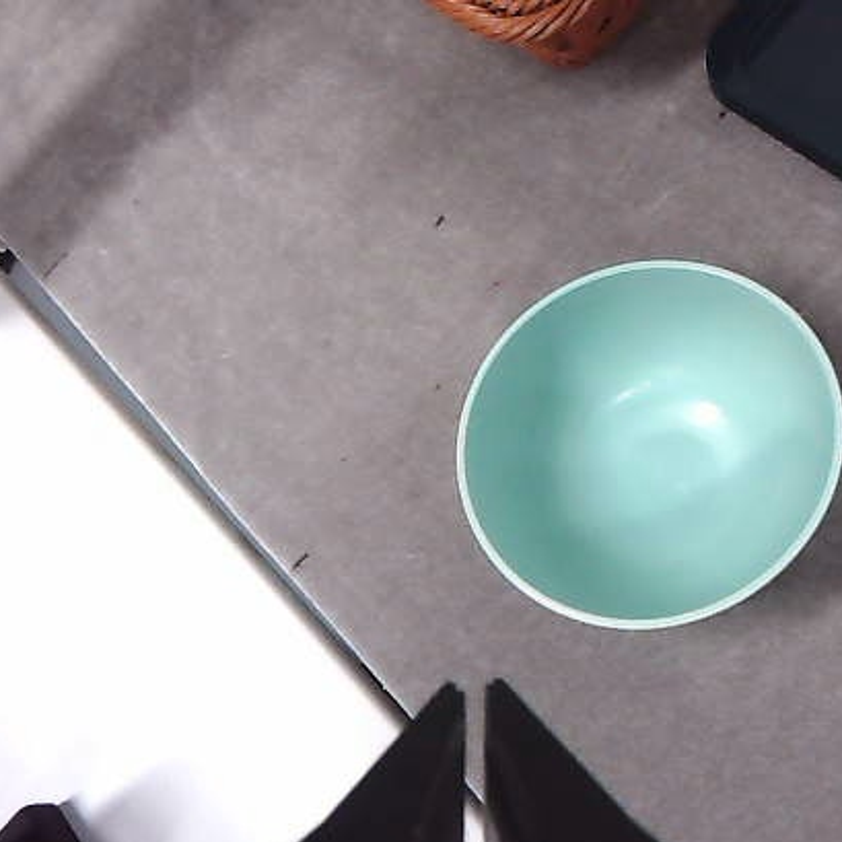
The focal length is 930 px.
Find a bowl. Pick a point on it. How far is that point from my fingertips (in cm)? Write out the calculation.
Where the fingertips would meet: at (476, 714), depth ≈ 12.3 cm
Bowl: at (653, 441), depth ≈ 33.8 cm
Forward = object depth - fingertip depth = 33.8 - 12.3 = 21.5 cm
Right of the fingertips ≈ 6.6 cm
Down from the fingertips ≈ -4.8 cm
Total distance = √(forward² + right² + down²) = √(21.5² + 6.6² + (-4.8)²) = 23.0 cm
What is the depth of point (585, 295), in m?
0.310
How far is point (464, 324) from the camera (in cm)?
38.5
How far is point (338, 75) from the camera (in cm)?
44.6
